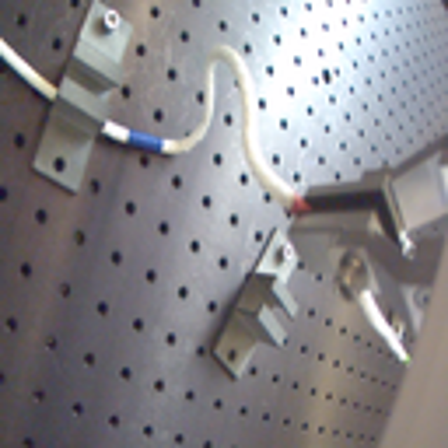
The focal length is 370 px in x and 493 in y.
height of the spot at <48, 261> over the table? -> 0.0 cm
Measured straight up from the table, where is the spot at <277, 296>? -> 2.8 cm
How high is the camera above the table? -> 21.8 cm
